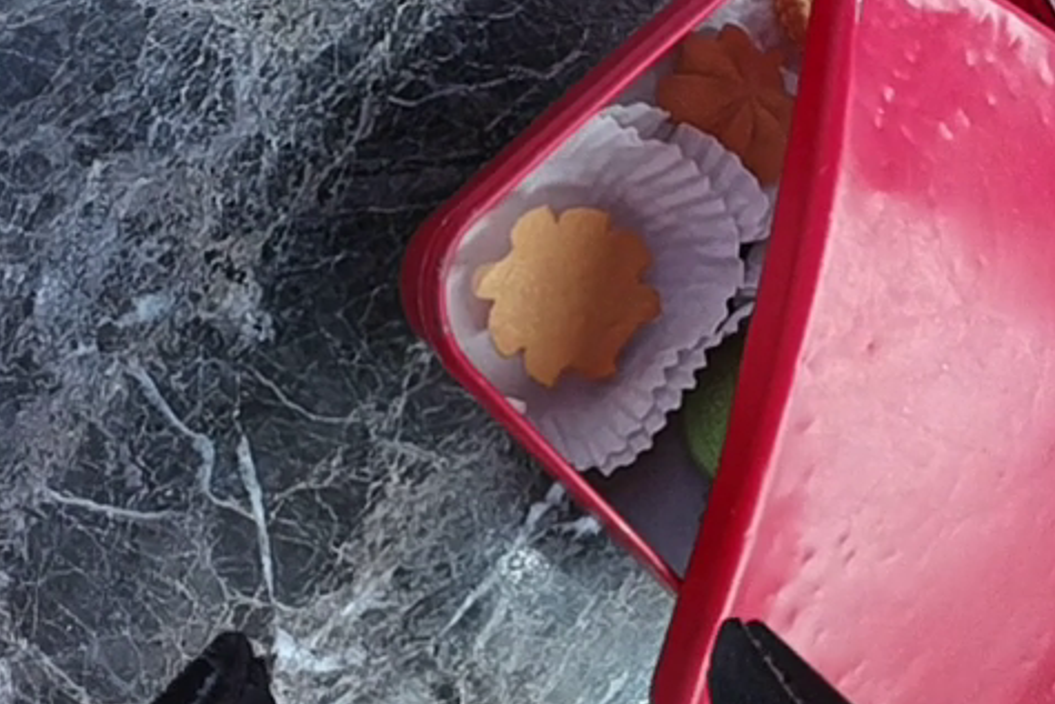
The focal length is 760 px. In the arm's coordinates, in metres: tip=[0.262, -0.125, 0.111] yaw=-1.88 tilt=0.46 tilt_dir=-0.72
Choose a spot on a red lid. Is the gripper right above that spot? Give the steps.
Red lid: at (971, 389)
Where the gripper would land: (415, 478)
Error right in the picture ≈ 0.109 m
Error up in the picture ≈ 0.026 m
Picture right, in the arm's axes = (cos(yaw), sin(yaw)) = (cos(-1.88), sin(-1.88)) = (-0.304, -0.953)
Picture up, in the arm's axes = (-sin(yaw), cos(yaw)) = (0.953, -0.304)
Move = error right * picture right + error up * picture up = 0.109 * (-0.304, -0.953) + 0.026 * (0.953, -0.304) = (-0.008, -0.112) m
Target = tip + move = (0.262, -0.125) + (-0.008, -0.112) = (0.254, -0.237) m
Length of the move = sqrt((-0.008)^2 + (-0.112)^2) = 0.112 m
Lined up (within 0.02 m)? 0.112 >= 0.02, so no
